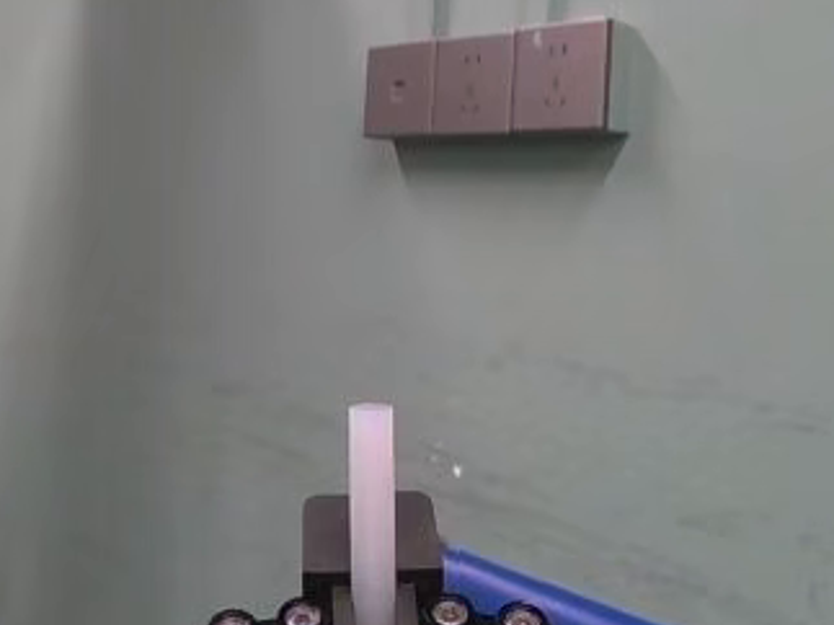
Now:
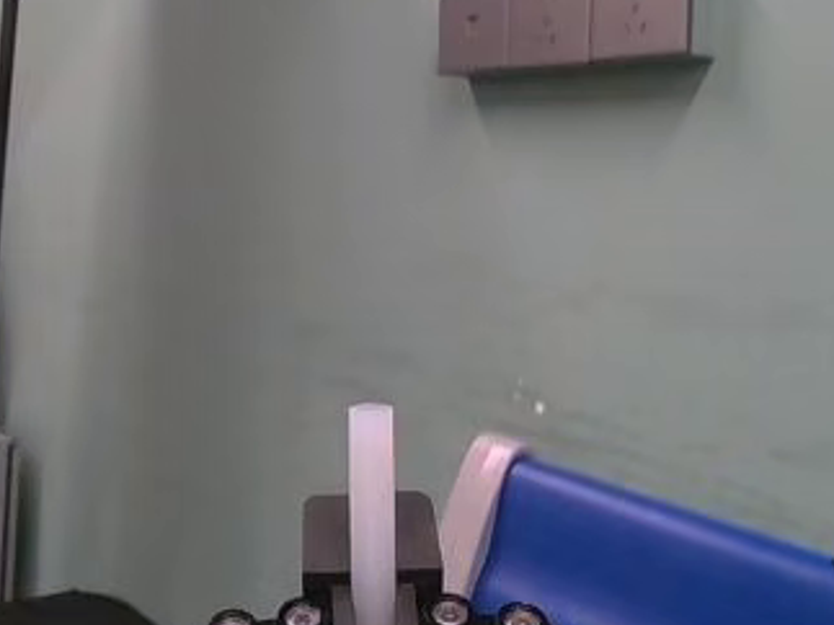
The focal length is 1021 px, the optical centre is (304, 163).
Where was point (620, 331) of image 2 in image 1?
[536, 397]
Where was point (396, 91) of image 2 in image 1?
[322, 151]
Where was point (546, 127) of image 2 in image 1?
[468, 193]
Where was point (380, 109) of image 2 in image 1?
[307, 168]
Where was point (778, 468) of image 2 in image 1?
[685, 536]
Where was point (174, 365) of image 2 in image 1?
[93, 417]
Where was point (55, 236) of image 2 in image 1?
out of view
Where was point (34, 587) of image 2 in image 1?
out of view
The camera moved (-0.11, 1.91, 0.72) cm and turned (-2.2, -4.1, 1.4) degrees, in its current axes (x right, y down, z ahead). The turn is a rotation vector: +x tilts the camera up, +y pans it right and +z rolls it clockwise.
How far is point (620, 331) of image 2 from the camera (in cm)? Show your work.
Same point in image 1: (536, 397)
Lens distortion: small
With the camera's turn undone = (536, 397) rotated by (2.2, 4.1, -1.4) degrees = (617, 353)
Disparity in y = 353 − 331 = 22 px
Pixels from centre = 353 − 163 = 190 px
Depth = (focal length × move down − pixels from centre × move ahead) ÷ disparity = (1021 × 1.91 − 190 × 0.72) ÷ 22 = (1950.11 − 136.8) ÷ 22 = 1813.31 ÷ 22 = 82.4 cm
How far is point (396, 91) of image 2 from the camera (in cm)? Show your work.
Same point in image 1: (322, 151)
Lens distortion: small
With the camera's turn undone = (322, 151) rotated by (2.2, 4.1, -1.4) degrees = (395, 110)
Disparity in y = 110 − 91 = 19 px
Pixels from centre = 110 − 163 = -53 px
Depth = (focal length × move down − pixels from centre × move ahead) ÷ disparity = (1021 × 1.91 − (-53) × 0.72) ÷ 19 = (1950.11 − (-38.16)) ÷ 19 = 1988.27 ÷ 19 = 104.6 cm
